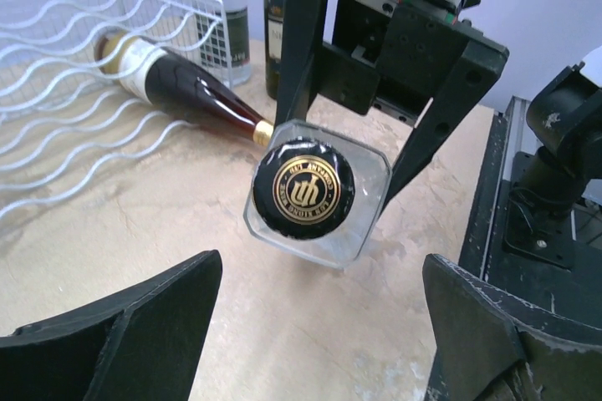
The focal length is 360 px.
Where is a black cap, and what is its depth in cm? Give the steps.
Pixel: (303, 180)
Endpoints: (254, 176), (352, 201)
Apparent span = sqrt((352 - 254)^2 + (201 - 176)^2) = 101 px
Physical span ≈ 2.9 cm
Depth = focal length * physical span / apparent span = 360 * 2.9 / 101 = 10.3 cm
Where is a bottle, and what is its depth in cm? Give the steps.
Pixel: (165, 79)
Endpoints: (170, 115), (197, 65)
Apparent span = sqrt((197 - 170)^2 + (115 - 65)^2) = 57 px
Physical span ≈ 7.2 cm
Depth = focal length * physical span / apparent span = 360 * 7.2 / 57 = 45.5 cm
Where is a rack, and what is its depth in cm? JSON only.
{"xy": [52, 104], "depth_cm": 47.7}
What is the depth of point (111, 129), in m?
0.453
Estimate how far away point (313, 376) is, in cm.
26.7
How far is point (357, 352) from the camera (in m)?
0.284
